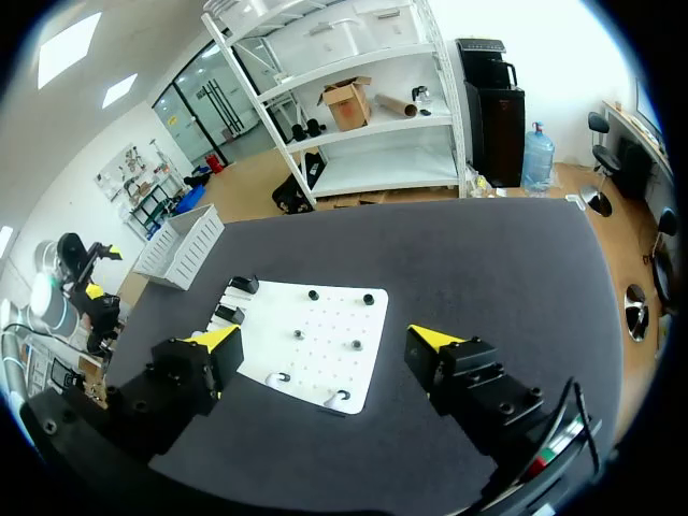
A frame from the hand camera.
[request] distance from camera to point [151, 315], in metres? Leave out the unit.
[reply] 0.471
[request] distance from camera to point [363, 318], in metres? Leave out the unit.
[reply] 0.272
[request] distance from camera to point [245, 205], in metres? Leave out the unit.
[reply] 2.391
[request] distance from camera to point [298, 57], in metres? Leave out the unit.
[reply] 1.189
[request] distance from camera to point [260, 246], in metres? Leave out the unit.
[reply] 0.461
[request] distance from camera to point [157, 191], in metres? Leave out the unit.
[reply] 3.162
